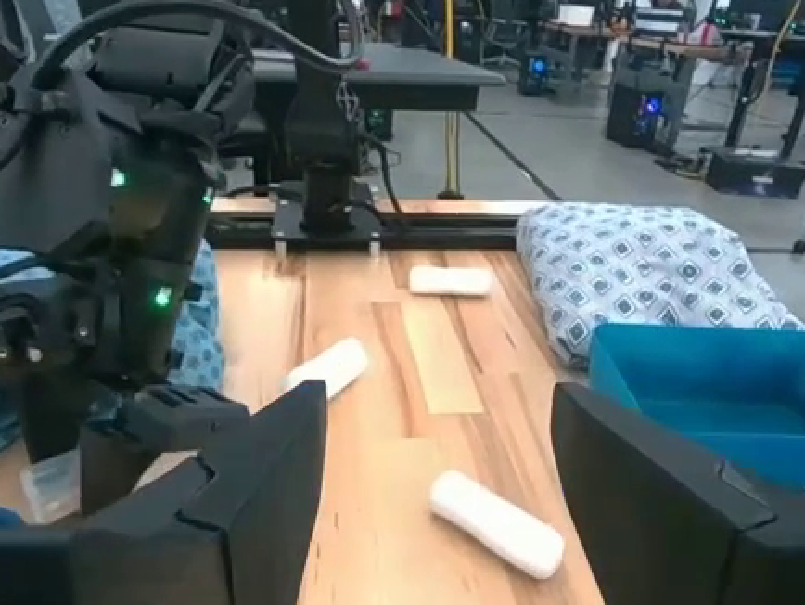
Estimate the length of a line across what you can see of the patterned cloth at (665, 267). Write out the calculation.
Real size: about 18.6 cm
Edge pixels: (533, 291), (747, 253)
Size in the image = sqrt((747 - 533)^2 + (291 - 253)^2) = 217 px
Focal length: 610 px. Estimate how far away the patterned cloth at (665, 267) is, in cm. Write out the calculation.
Depth = focal length * real size / size in the image = 610 * 18.6 / 217 = 52.3 cm
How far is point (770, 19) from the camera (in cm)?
385.5
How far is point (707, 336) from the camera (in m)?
0.448
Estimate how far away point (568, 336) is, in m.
0.485
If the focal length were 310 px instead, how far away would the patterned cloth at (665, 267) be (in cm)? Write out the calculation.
Depth = focal length * real size / size in the image = 310 * 18.6 / 217 = 26.6 cm
